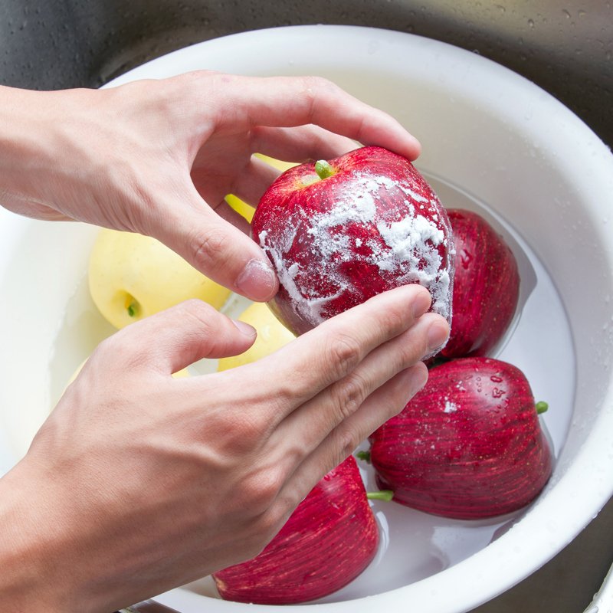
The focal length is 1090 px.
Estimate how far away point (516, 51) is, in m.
0.545
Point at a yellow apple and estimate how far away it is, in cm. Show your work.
Position in the image: (142, 278)
Edges: (89, 267), (228, 295)
Size in pixels = sqrt((228 - 89)^2 + (295 - 267)^2) = 142 px
Real size ≈ 7.0 cm
Depth = focal length * real size / size in pixels = 1090 * 7.0 / 142 = 53.7 cm
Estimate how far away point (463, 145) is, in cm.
55.1
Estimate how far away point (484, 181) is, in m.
0.556
